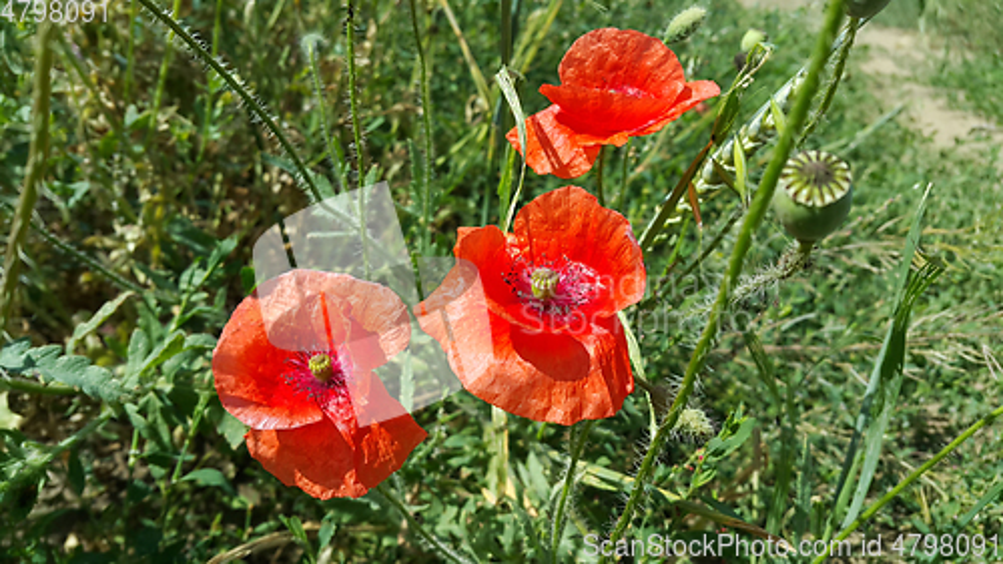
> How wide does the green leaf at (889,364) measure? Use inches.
I'd estimate 0.3 inches.
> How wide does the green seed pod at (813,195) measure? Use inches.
I'd estimate 0.6 inches.
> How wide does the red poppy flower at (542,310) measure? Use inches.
I'd estimate 2.4 inches.
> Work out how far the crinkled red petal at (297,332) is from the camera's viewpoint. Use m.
Roughly 0.209 meters.
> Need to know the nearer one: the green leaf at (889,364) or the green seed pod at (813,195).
That would be the green seed pod.
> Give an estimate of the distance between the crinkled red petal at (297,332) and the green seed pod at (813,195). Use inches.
Roughly 5.3 inches.
